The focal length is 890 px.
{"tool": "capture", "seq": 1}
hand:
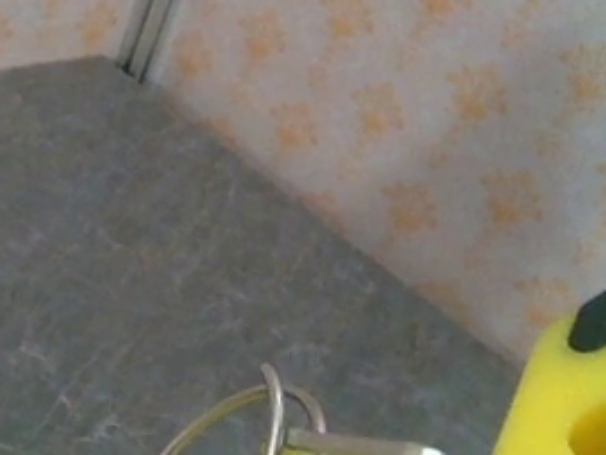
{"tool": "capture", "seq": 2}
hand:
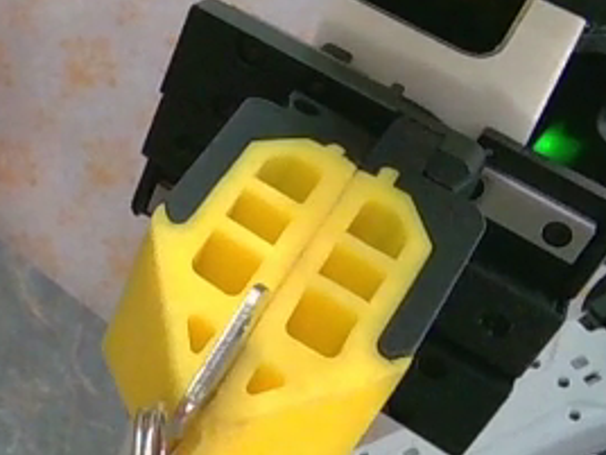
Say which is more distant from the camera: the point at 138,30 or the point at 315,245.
The point at 138,30

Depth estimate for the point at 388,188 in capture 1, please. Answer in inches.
33.7 in

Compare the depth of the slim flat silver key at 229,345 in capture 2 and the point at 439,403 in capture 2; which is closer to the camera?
The slim flat silver key at 229,345 in capture 2

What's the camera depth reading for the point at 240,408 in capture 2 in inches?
5.4 in

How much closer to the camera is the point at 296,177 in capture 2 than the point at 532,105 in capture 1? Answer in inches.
23.5 in

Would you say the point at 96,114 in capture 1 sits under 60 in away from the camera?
Yes

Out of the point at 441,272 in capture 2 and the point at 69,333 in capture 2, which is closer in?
The point at 441,272 in capture 2

